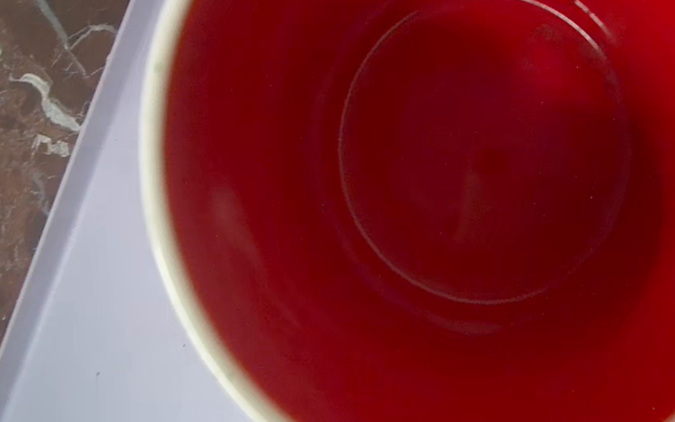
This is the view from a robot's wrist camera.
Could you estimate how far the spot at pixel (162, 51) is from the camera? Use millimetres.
72 mm.
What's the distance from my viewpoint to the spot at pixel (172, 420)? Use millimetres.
278 mm.
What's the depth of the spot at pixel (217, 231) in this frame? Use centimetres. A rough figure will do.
8 cm.
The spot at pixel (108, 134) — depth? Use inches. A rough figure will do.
12 in.
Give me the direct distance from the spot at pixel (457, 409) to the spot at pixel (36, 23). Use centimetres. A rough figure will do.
38 cm.
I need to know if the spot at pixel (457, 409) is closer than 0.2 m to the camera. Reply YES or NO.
YES.
